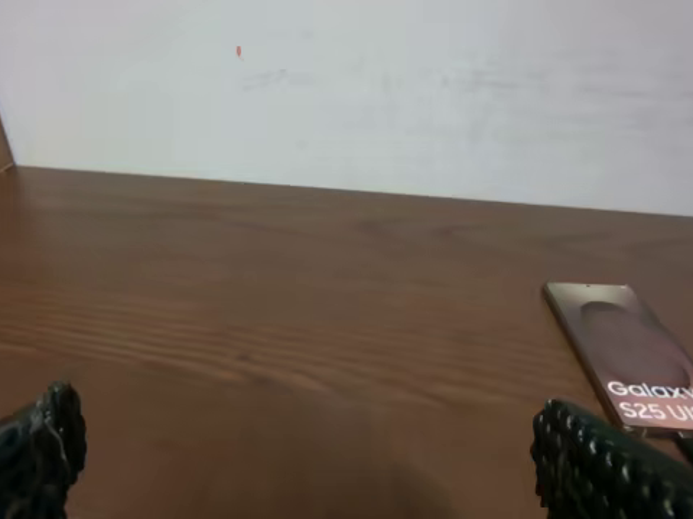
Now determine: the pale wall located at <400, 87> or the phone located at <644, 362>, which is farther from the camera? The pale wall.
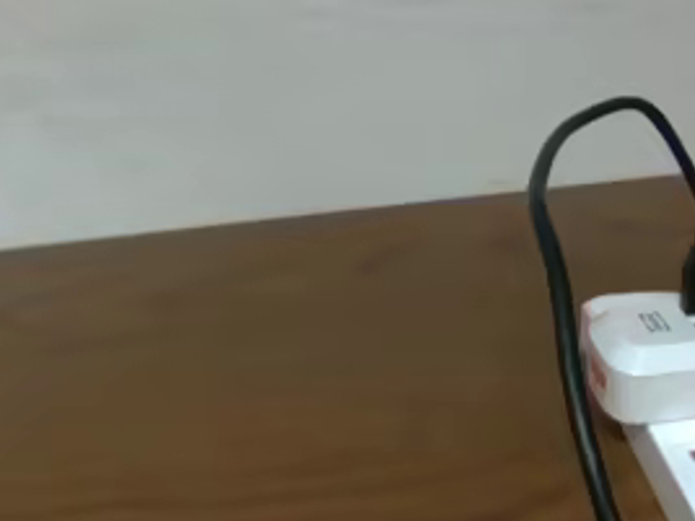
Now determine: point <416, 382> or point <110, 130>, which is farther from the camera? Point <110, 130>.
